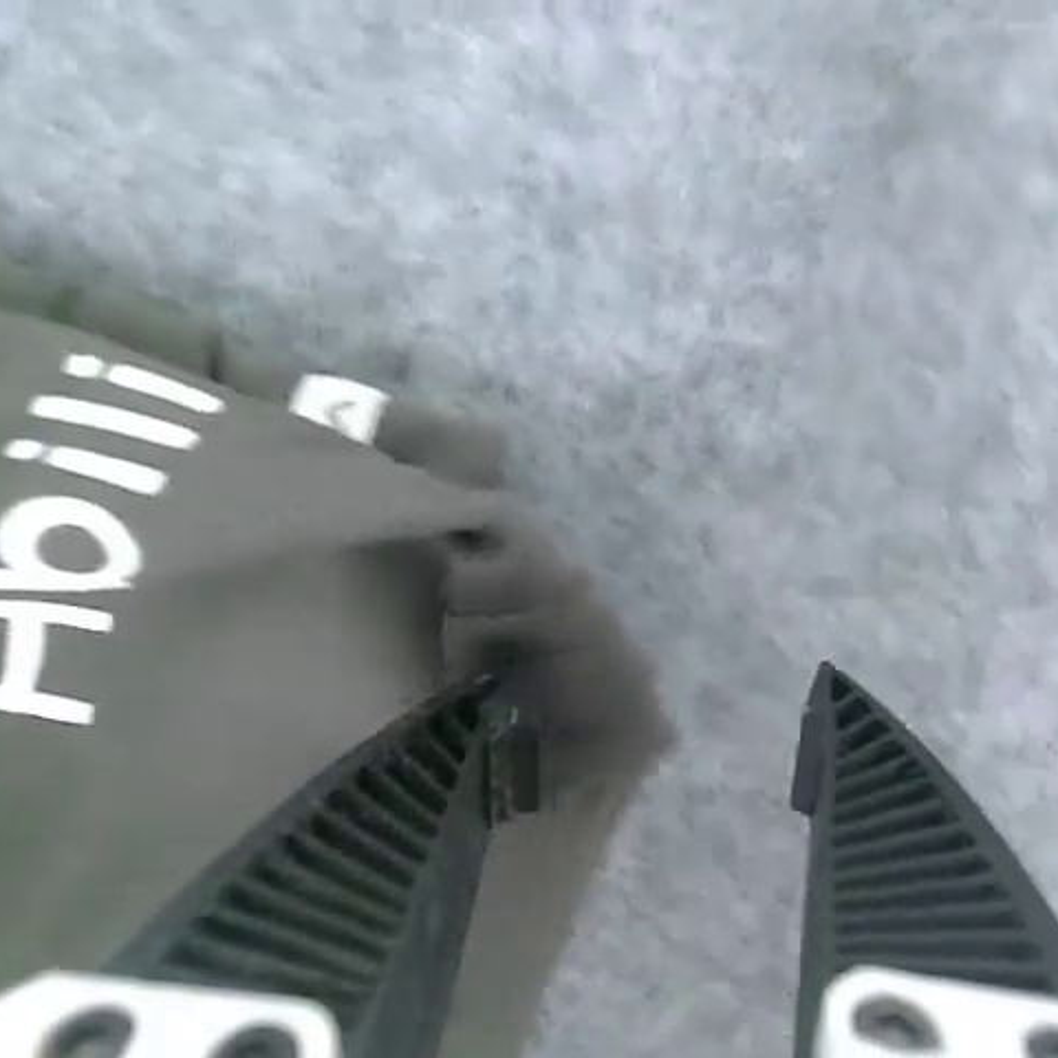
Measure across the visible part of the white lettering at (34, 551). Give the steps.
Actual span: about 1.2 cm
Edges: (34, 499), (34, 589)
Apparent span = 589 - 499 = 90 px
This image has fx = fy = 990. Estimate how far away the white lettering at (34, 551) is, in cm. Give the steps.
Distance = focal length * actual span / apparent span = 990 * 1.2 / 90 = 13.2 cm
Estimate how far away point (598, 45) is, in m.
0.151
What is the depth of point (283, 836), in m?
0.091
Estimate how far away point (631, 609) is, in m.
0.157
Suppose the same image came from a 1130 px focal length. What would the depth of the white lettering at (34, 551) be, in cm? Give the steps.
Distance = focal length * actual span / apparent span = 1130 * 1.2 / 90 = 15.1 cm
